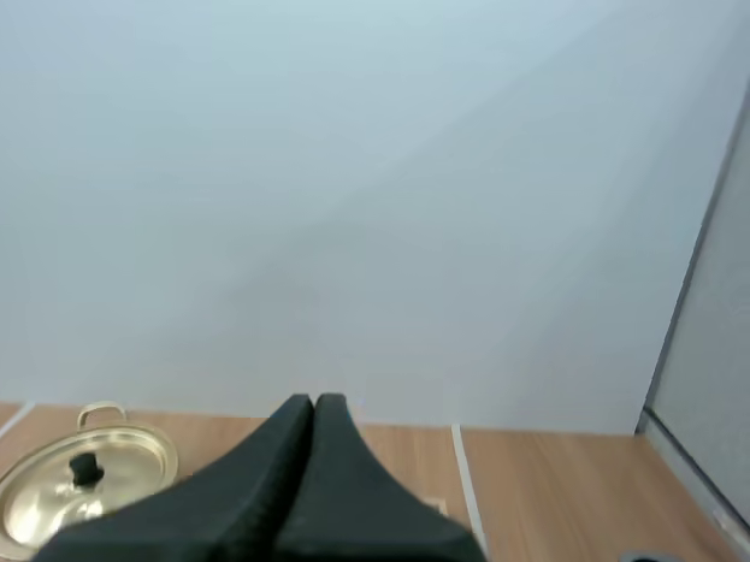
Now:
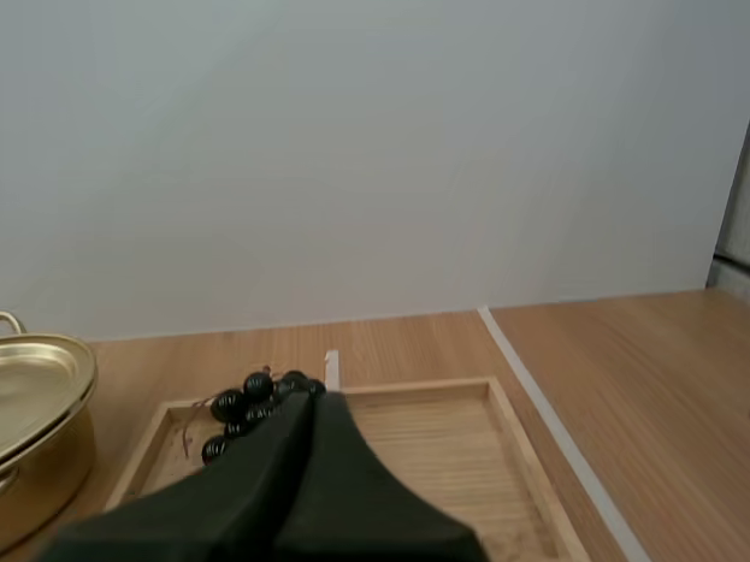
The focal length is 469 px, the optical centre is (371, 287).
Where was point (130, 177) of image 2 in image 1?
[216, 240]
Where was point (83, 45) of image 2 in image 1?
[199, 151]
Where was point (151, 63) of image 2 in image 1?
[244, 168]
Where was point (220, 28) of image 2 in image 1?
[299, 152]
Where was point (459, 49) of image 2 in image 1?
[477, 190]
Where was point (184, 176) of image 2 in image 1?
[256, 245]
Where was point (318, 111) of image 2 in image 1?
[363, 216]
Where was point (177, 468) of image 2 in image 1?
hidden
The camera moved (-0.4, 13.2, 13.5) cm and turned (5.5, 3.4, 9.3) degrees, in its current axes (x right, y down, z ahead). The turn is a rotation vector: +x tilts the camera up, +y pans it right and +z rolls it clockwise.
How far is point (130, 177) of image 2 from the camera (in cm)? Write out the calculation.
Same point in image 1: (216, 240)
Lens distortion: small
Without the rotation = (216, 240) rotated by (-5.5, -3.4, -9.3) degrees = (183, 313)
Disparity in y = 313 - 177 = 136 px
Pixels from centre = 313 - 287 = 26 px
Depth = (focal length * move down - pixels from centre * move ahead) / disparity = (469 * 13.2 - 26 * 13.5) / 136 = (6190.8 - 351) / 136 = 5839.8 / 136 = 42.9 cm
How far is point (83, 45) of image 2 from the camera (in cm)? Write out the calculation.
Same point in image 1: (199, 151)
Lens distortion: small
Without the rotation = (199, 151) rotated by (-5.5, -3.4, -9.3) degrees = (154, 227)
Disparity in y = 227 - 45 = 182 px
Pixels from centre = 227 - 287 = -60 px
Depth = (focal length * move down - pixels from centre * move ahead) / disparity = (469 * 13.2 - (-60) * 13.5) / 182 = (6190.8 - (-810)) / 182 = 7000.8 / 182 = 38.5 cm
